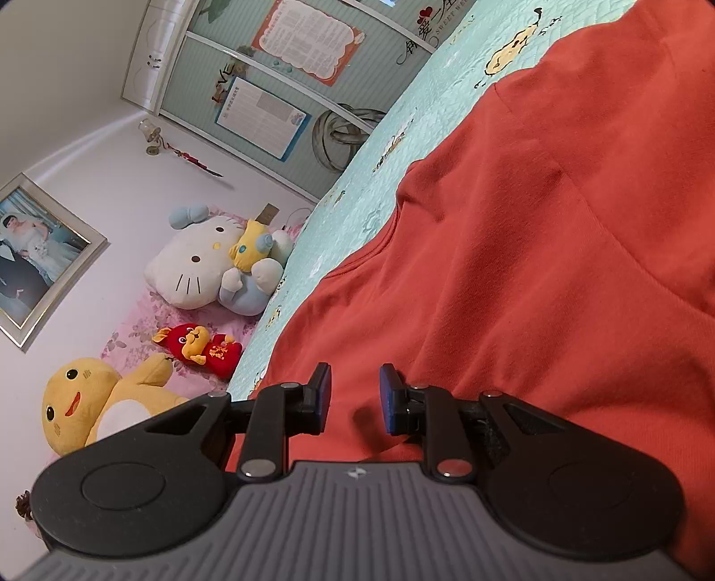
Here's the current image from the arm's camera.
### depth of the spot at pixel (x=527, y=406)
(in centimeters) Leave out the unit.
7.4

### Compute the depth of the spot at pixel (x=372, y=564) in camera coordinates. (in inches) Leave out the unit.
1.3

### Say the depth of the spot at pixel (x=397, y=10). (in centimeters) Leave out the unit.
140.9

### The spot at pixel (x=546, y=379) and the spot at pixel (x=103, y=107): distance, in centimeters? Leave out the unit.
303.8

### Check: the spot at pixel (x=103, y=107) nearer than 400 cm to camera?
yes

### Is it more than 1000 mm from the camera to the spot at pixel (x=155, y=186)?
yes

